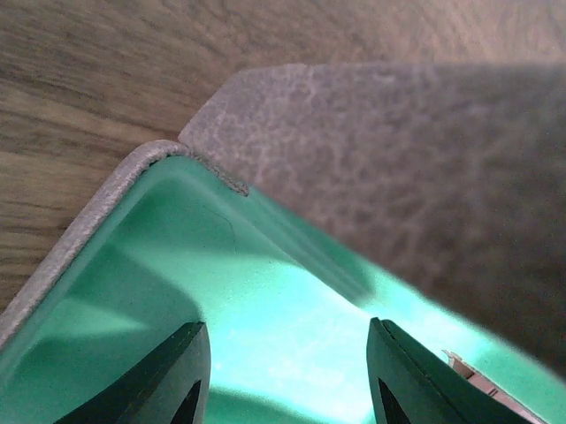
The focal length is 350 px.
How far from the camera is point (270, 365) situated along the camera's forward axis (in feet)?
0.385

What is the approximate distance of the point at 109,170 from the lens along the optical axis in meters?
0.074

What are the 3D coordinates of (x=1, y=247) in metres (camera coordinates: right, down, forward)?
(-0.056, 0.006, 0.068)

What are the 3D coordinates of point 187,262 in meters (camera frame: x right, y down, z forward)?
(-0.025, 0.012, 0.088)

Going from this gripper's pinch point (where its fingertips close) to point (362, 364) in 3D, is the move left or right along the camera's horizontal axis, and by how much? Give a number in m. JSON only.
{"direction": "right", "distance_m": 0.031}

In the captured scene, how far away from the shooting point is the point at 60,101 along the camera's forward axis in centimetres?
6.6

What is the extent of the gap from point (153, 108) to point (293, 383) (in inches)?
4.15

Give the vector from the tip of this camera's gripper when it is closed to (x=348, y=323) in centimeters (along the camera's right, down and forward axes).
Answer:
(2.3, 0.6, 3.4)

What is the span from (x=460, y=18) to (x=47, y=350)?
0.507 ft

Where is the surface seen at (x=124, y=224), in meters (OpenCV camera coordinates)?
(-0.036, 0.002, 0.077)

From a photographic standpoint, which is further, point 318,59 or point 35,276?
point 318,59

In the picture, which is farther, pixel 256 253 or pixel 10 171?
pixel 256 253

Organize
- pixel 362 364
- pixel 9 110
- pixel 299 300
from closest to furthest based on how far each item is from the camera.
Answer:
1. pixel 9 110
2. pixel 299 300
3. pixel 362 364

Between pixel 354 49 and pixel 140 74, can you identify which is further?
pixel 354 49

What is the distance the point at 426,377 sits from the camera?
0.061 m

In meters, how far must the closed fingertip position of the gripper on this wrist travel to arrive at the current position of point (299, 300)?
0.019

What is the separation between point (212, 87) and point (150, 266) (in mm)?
45

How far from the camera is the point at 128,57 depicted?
69 mm

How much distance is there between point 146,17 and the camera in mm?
69

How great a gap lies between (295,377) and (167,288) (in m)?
0.066

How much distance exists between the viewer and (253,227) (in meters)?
0.093

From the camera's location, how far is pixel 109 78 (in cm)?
6.9

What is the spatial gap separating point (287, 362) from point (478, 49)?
0.437ft

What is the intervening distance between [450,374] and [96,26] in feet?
0.303

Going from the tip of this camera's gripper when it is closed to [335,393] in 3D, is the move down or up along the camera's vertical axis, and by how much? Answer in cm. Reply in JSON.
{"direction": "down", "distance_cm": 4.0}

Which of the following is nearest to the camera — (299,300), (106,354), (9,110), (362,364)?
(9,110)

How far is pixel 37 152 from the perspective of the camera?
0.066m
